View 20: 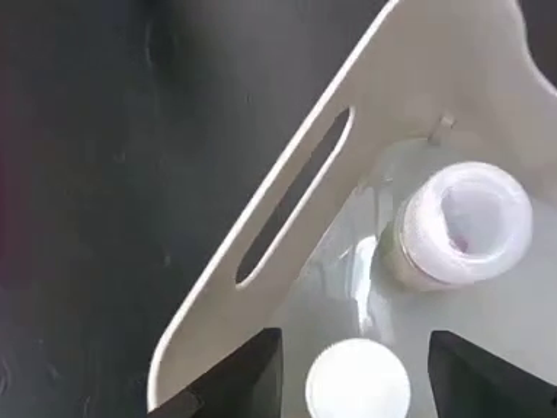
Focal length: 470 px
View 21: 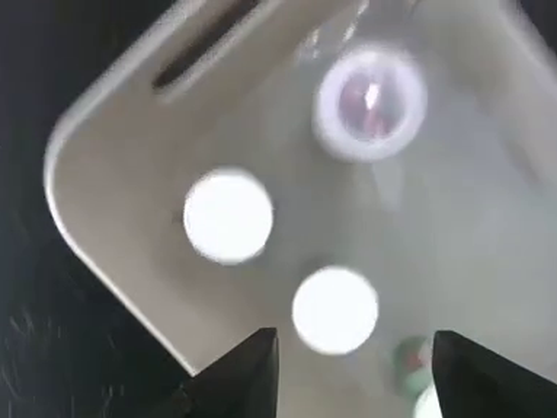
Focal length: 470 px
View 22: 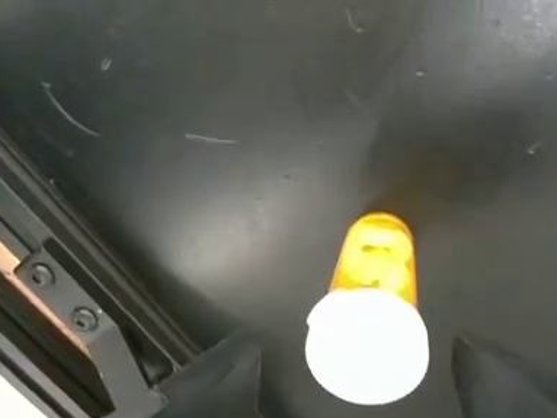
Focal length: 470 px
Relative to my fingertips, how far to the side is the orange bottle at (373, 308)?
right: 0.1 inches
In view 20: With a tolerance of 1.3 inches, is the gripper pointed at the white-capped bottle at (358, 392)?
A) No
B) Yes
B
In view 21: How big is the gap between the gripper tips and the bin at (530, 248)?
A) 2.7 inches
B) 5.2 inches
B
